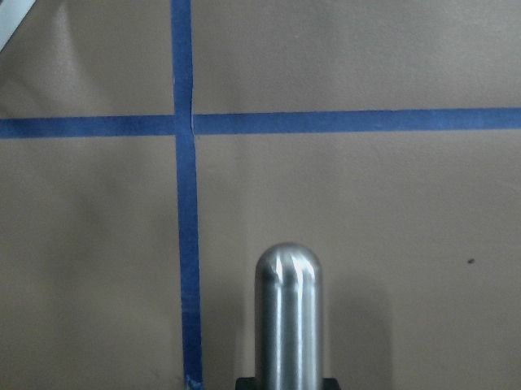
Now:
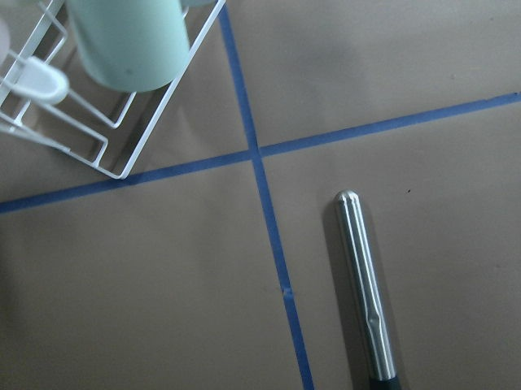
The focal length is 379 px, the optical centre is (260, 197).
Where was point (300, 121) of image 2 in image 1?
[285, 78]
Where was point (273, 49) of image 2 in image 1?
out of view
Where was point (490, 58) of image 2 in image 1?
out of view
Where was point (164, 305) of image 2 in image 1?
out of view
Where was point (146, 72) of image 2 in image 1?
out of view
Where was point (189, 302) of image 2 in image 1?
[25, 360]
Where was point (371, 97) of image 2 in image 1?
[443, 56]
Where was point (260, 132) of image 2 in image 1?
[202, 86]
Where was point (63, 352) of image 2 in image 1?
out of view
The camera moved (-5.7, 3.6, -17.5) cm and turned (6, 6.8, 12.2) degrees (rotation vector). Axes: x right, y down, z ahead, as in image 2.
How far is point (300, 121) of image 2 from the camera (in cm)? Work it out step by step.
Match in image 1: (285, 78)
Lens distortion: small
Corrected for the turn = (285, 78) rotated by (-6, -6.8, -12.2) degrees = (219, 122)
Parallax in x = 219 - 300 = -81 px
Pixels from centre = 219 - 260 = -41 px
Depth = (focal length × move right - pixels from centre × move ahead) / parallax = (379 × (-5.7) - (-41) × (-17.5)) / (-81) = (-2160.3 - 717.5) / (-81) = -2877.8 / (-81) = 35.5 cm
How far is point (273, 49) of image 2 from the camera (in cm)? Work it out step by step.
Match in image 1: out of view, so can't triangulate
Depth ≈ 35.6 cm
